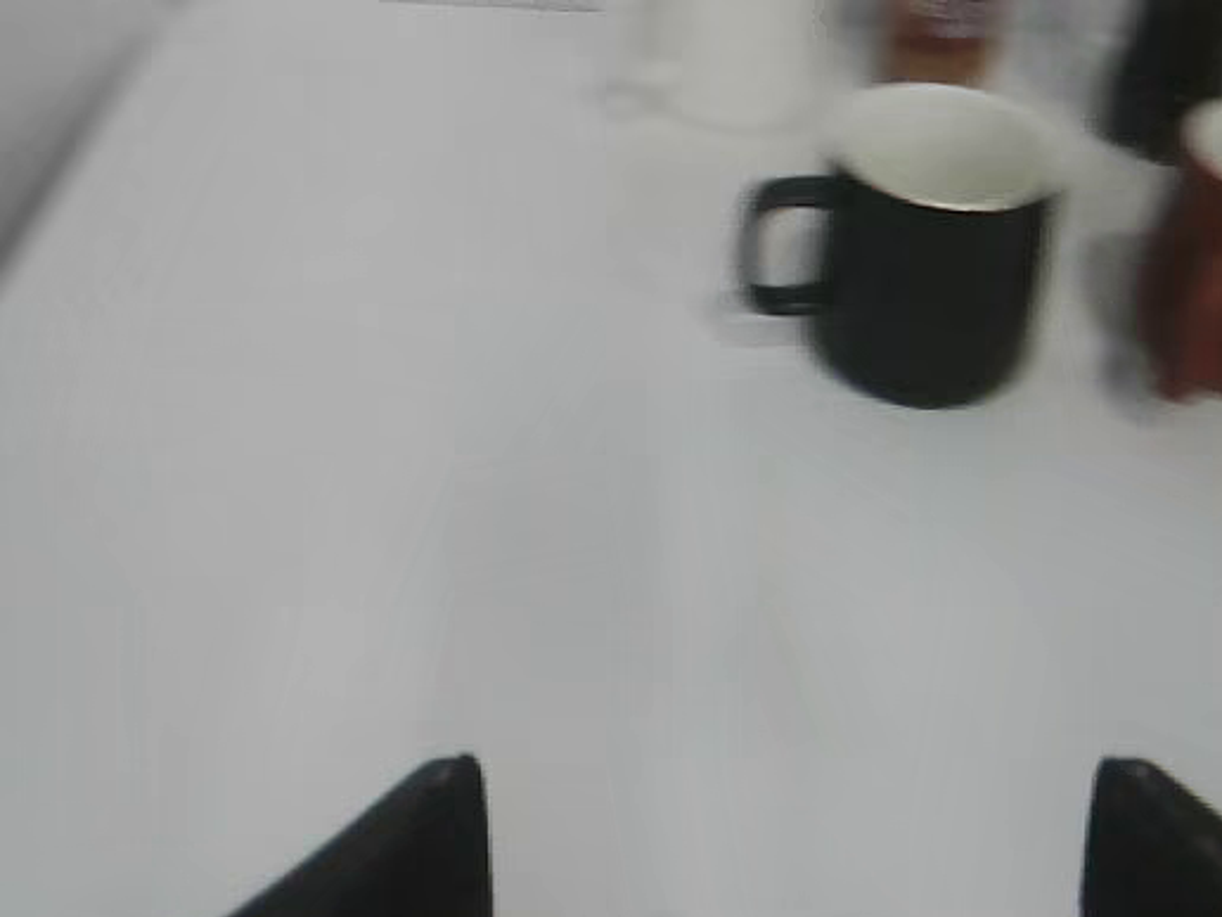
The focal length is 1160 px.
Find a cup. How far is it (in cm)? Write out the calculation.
Location: (943, 171)
Edges: (858, 388), (933, 87)
Size in pixels = √((933 - 858)² + (388 - 87)²) = 310 px
Physical size ≈ 11.3 cm
Depth = focal length · physical size / size in pixels = 1160 · 11.3 / 310 = 42.3 cm
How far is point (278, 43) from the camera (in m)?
0.59
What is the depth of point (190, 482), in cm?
39.0
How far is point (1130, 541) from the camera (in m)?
0.40
